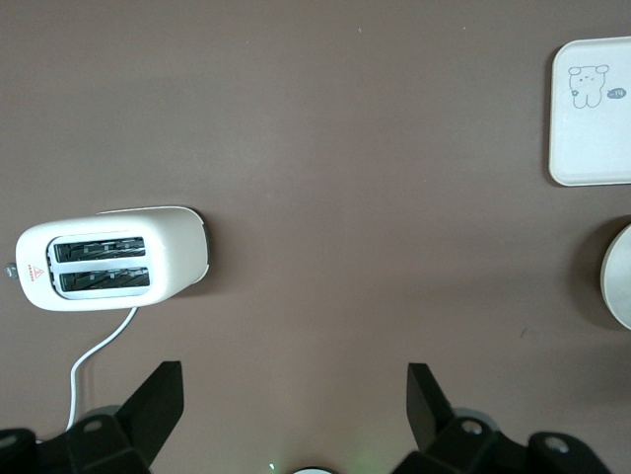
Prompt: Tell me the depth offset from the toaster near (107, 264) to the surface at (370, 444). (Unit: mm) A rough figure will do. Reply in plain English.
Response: Around 174 mm deeper.

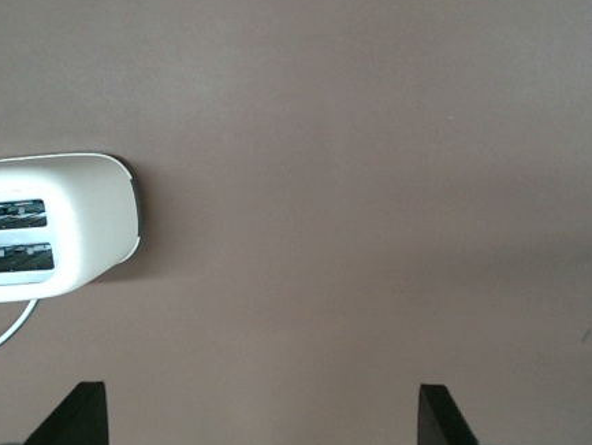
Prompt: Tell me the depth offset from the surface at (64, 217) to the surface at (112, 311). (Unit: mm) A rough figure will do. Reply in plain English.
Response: Around 188 mm deeper.

